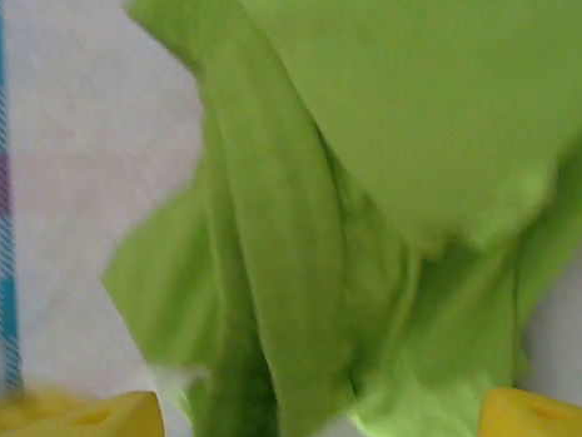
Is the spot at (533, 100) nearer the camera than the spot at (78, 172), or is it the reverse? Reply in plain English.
The spot at (533, 100), it seems.
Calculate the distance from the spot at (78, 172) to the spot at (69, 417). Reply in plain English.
Just about 0.452 m.
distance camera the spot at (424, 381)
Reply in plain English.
The spot at (424, 381) sits about 0.218 m away.
